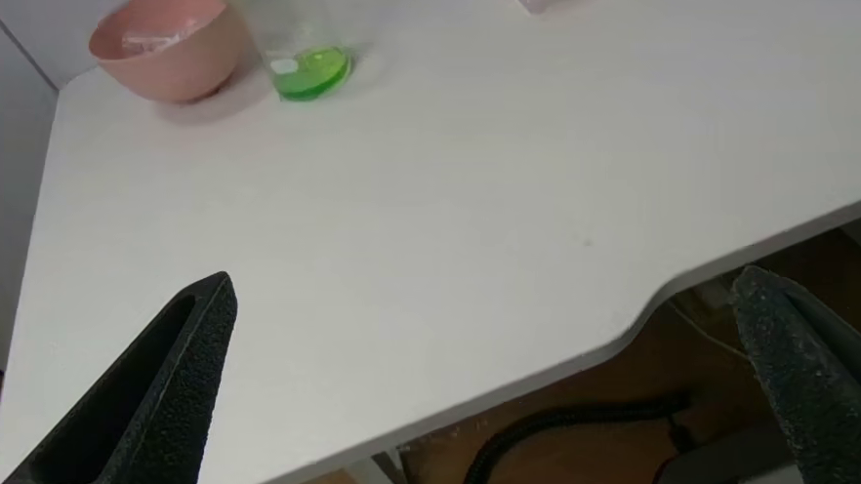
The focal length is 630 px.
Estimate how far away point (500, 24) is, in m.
0.56
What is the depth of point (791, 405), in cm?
10.1
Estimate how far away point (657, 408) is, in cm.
117.1
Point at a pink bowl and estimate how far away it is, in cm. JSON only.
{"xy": [195, 41], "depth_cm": 54.7}
